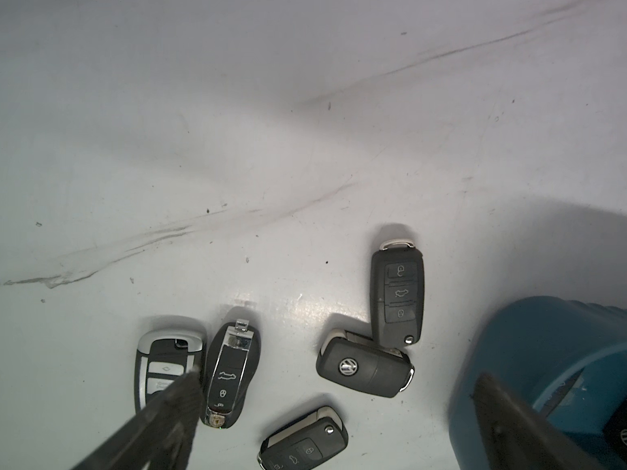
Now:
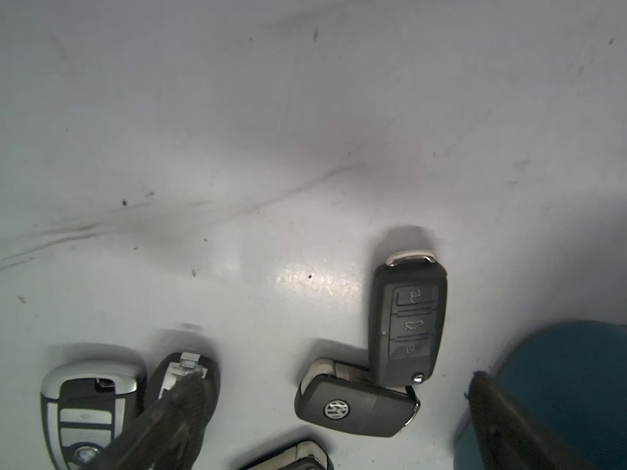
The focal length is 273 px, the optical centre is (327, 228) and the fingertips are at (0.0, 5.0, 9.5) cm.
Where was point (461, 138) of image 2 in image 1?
[424, 163]
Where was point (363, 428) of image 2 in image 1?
[370, 385]
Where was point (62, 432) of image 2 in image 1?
[148, 381]
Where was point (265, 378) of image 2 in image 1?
[293, 347]
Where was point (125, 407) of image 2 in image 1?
[193, 362]
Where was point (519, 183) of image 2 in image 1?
[468, 192]
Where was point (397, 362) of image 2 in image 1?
[391, 324]
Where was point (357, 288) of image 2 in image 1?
[360, 270]
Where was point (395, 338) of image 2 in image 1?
[389, 304]
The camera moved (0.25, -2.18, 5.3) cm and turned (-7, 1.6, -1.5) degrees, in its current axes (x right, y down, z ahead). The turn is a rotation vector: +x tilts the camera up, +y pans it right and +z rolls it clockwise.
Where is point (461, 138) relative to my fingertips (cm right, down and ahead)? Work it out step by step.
Same point in image 1: (424, 163)
Lens distortion: small
Without the rotation = (424, 163) rotated by (7, -1.6, 1.5) degrees = (421, 130)
Parallax in x = 421 - 461 = -40 px
Pixels from centre = 421 - 327 = 94 px
Depth = (focal length * move right - pixels from centre * move ahead) / parallax = (273 * 0.25 - 94 * 5.3) / (-40) = (68.25 - 498.2) / (-40) = -429.95 / (-40) = 10.7 cm
Right of the camera: about 5.3 cm
Down from the camera: about -3.4 cm
From the fingertips = (right, down, depth) - fingertips = (5.3, -3.4, 10.7) - (0.0, 5.0, 9.5) = (5.3, -8.4, 1.2) cm
Between the fingers? no
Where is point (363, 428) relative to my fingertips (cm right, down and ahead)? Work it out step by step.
Same point in image 1: (370, 385)
Lens distortion: small
Without the rotation = (370, 385) rotated by (7, -1.6, 1.5) degrees = (356, 344)
Parallax in y = 344 - 428 = -84 px
Pixels from centre = 344 - 228 = 116 px
Depth = (focal length * move down - pixels from centre * move ahead) / parallax = (273 * (-2.18) - 116 * 5.3) / (-84) = (-595.14 - 614.8) / (-84) = -1209.94 / (-84) = 14.4 cm
Right of the camera: about 1.9 cm
Down from the camera: about 9.9 cm
From the fingertips = (right, down, depth) - fingertips = (1.9, 9.9, 14.4) - (0.0, 5.0, 9.5) = (1.9, 4.9, 4.9) cm
Between the fingers? no
